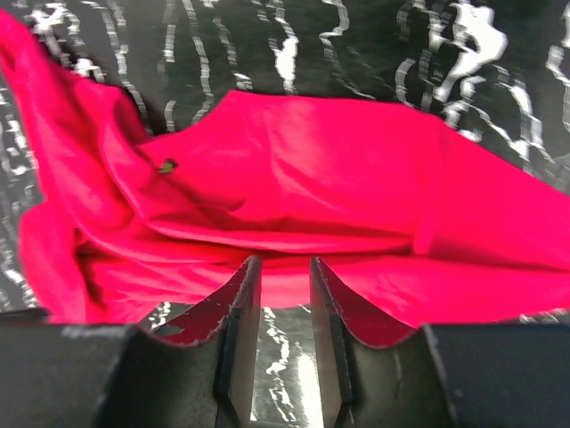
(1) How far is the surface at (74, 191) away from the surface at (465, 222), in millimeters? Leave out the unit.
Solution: 314
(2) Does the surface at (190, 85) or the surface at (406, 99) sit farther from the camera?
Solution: surface at (190, 85)
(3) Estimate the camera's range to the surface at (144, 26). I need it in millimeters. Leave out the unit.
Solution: 279
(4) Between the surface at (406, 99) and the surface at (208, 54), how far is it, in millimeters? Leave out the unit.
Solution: 154
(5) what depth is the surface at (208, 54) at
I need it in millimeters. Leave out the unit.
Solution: 270
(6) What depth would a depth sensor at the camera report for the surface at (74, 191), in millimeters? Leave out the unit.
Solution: 297
